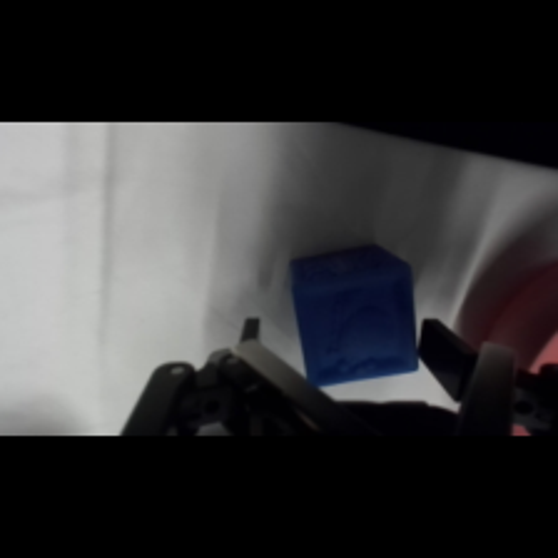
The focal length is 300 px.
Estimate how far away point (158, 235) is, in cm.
18.3
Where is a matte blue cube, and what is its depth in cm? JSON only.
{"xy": [354, 310], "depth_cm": 14.4}
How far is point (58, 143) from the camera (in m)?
0.17
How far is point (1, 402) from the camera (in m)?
0.21
